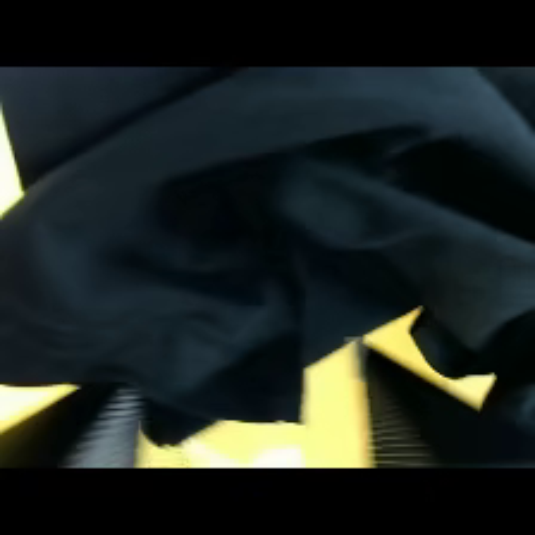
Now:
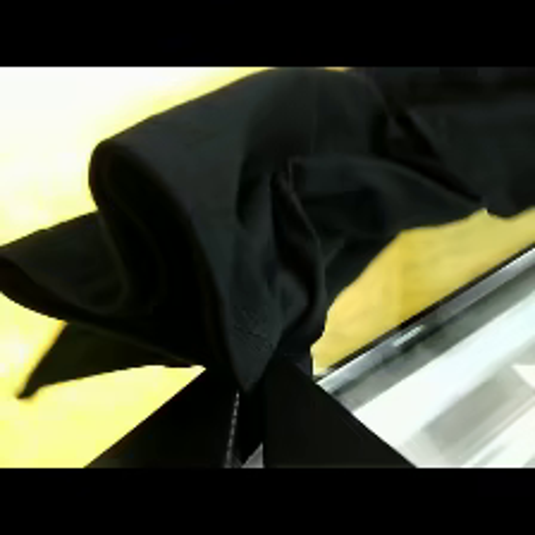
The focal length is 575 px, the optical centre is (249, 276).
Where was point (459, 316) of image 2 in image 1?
out of view
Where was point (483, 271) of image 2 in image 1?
out of view
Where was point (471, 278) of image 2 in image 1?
out of view
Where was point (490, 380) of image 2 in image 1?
out of view
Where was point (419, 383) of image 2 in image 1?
out of view
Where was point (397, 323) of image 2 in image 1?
out of view
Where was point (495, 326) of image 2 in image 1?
out of view
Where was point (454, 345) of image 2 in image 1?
out of view
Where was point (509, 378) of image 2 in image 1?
out of view
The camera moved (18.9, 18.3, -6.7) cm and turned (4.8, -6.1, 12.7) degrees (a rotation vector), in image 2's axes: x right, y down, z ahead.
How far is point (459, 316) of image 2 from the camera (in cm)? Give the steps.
Same point in image 1: out of view, so can't triangulate
Depth by eye ~ 45.0 cm
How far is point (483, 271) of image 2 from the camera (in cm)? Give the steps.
Same point in image 1: out of view, so can't triangulate
Depth by eye ~ 46.4 cm
